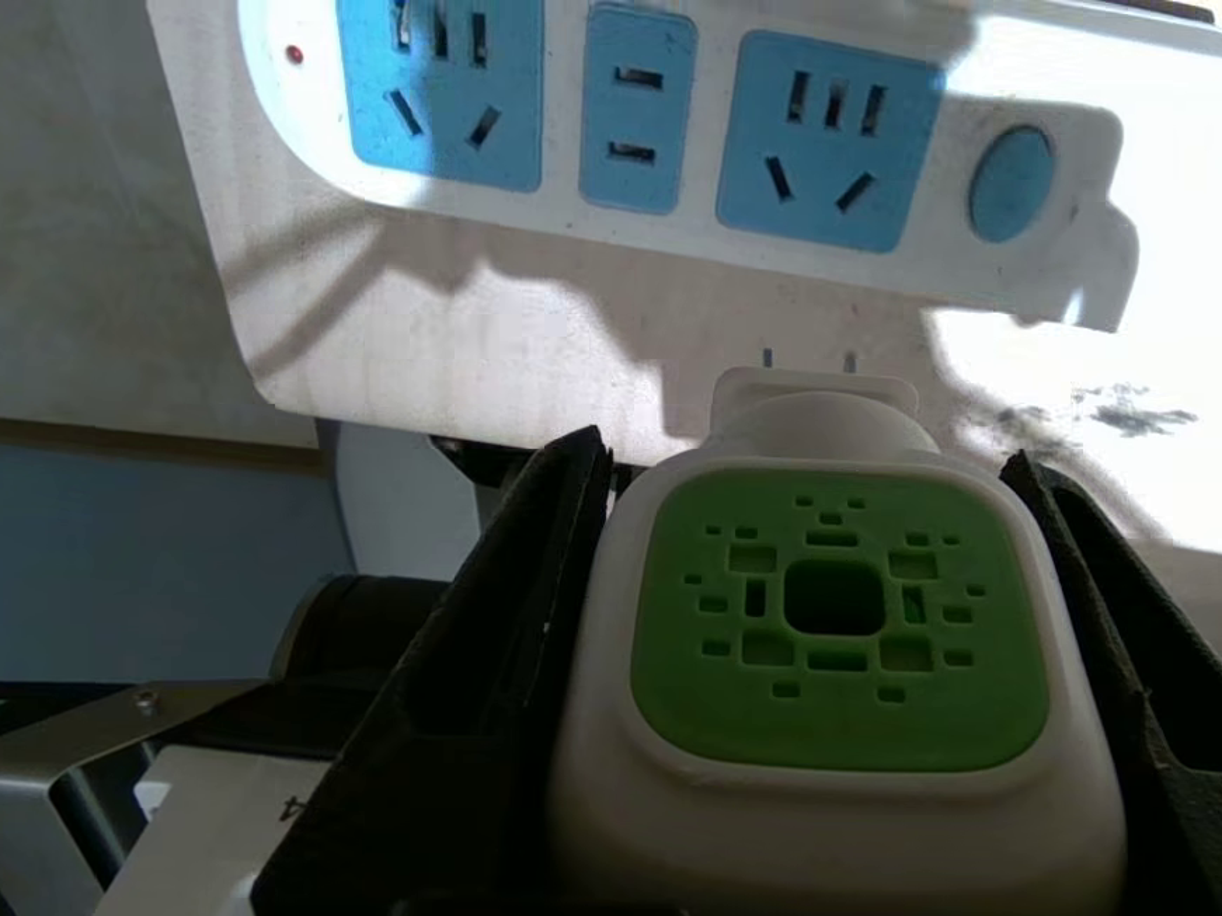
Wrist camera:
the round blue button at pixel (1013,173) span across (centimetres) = 1.6
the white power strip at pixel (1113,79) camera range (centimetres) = 17.8
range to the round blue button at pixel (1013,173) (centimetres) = 18.9
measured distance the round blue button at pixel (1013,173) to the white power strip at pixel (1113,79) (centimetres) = 2.5
